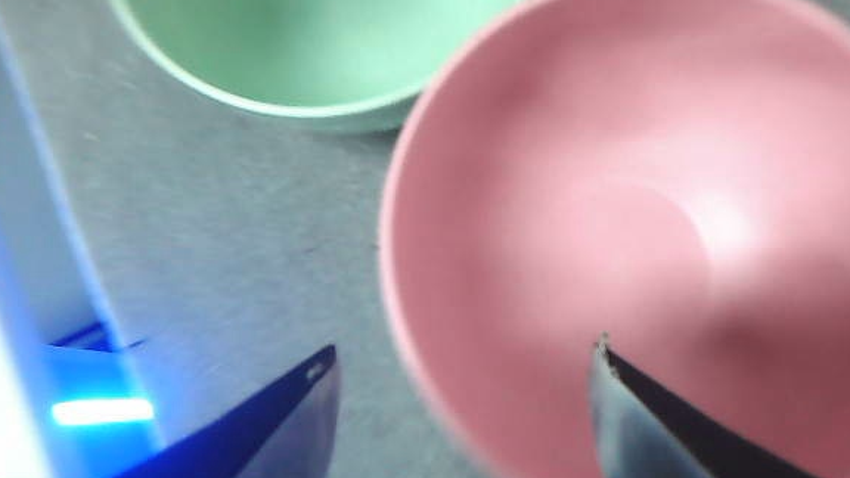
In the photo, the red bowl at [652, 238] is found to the right of the gripper.
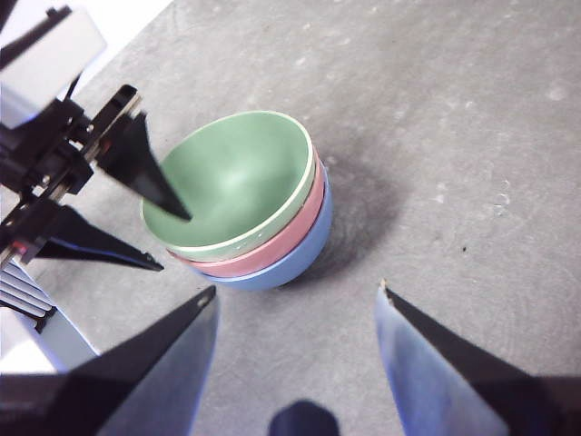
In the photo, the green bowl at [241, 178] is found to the left of the gripper.
